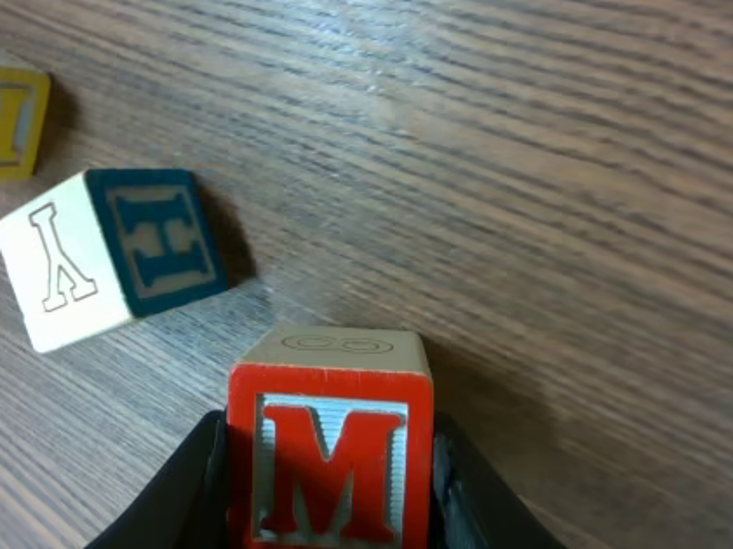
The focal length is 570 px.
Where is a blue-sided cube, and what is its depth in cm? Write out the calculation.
Location: (168, 262)
Opposite edges: (135, 169), (182, 304)
Span in the image = √((182 − 135)² + (304 − 169)²) = 143 px
Actual span ≈ 2.9 cm
Depth = focal length × actual span / span in the image = 570 × 2.9 / 143 = 11.6 cm
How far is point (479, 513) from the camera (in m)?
0.063
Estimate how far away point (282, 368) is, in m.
0.083
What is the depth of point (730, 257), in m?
0.086
